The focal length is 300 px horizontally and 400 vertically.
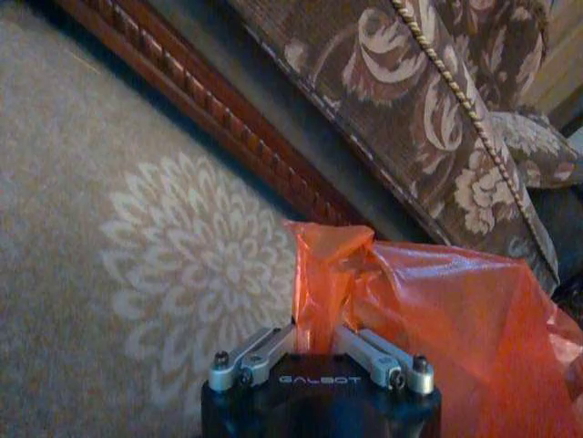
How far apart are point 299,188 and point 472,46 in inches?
37.09

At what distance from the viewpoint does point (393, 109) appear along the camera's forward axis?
20.15 inches

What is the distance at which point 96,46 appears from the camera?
55.5 cm

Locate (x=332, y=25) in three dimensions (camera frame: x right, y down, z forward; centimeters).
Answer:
(5.5, -21.7, 43.4)

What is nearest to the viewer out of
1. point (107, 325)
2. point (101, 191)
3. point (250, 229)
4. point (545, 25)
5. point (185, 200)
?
point (107, 325)

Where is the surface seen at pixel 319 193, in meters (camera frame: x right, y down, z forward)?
(0.055, -0.050, 0.687)

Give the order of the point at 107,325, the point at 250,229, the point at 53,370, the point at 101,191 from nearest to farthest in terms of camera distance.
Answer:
the point at 53,370
the point at 107,325
the point at 101,191
the point at 250,229

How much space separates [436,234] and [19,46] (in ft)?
2.647

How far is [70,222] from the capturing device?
1.274ft

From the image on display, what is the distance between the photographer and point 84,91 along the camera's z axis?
495mm

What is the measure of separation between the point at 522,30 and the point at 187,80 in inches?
52.54

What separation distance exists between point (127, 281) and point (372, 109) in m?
0.427

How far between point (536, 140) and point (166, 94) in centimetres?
119.3

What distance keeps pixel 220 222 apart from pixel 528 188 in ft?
3.286

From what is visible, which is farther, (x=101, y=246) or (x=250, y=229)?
(x=250, y=229)

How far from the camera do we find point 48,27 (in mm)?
501

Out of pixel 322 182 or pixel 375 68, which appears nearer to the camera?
pixel 375 68

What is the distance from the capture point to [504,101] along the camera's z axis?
1.278 meters

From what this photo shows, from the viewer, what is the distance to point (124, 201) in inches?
18.12

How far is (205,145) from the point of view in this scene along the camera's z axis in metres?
0.664

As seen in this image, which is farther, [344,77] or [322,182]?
[322,182]

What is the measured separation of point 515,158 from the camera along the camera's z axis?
3.238 feet

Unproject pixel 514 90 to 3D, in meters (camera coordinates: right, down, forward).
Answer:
(0.949, -0.428, 1.277)
